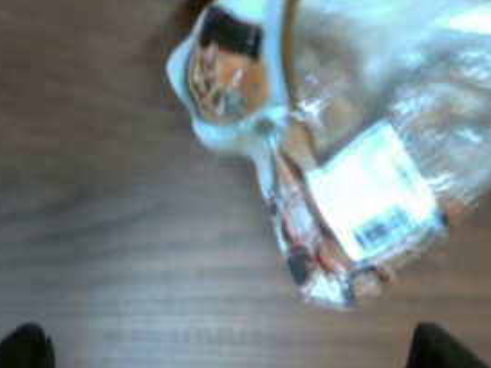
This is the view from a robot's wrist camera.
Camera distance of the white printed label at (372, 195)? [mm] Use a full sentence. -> The white printed label at (372, 195) appears at a camera distance of 214 millimetres.
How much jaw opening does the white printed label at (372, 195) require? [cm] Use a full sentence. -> The white printed label at (372, 195) has a width of 3.8 centimetres.
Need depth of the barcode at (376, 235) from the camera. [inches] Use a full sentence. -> Measured from the camera, the barcode at (376, 235) is 8.6 inches away.
